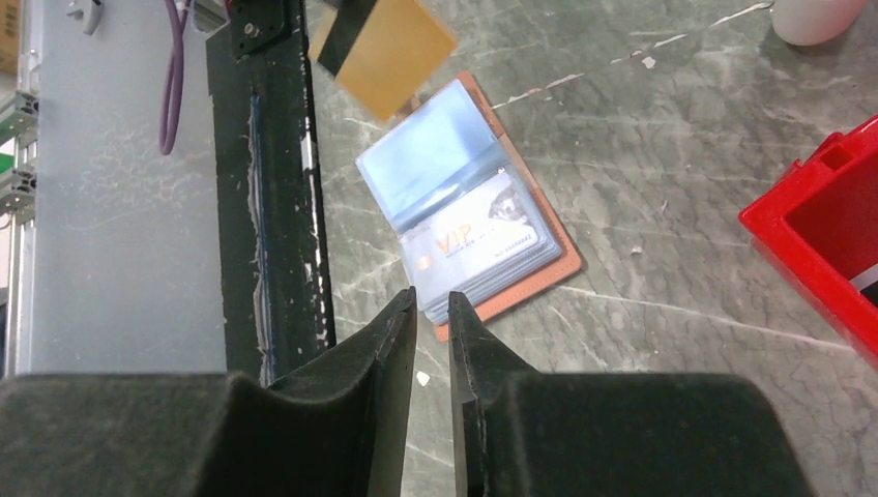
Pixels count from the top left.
Report the depth value at the dark strip seen at (349,26).
a) 20cm
b) 11cm
a)
depth from camera for the grey-white credit card
a) 28cm
b) 4cm
c) 7cm
d) 14cm
a)
Should you shift left or right to be lined up with the grey-white credit card?
a) left
b) right
b)
how far is the dark strip seen at (349,26) off the gripper centerline, left or right?
a) 4cm left
b) 4cm right
a)
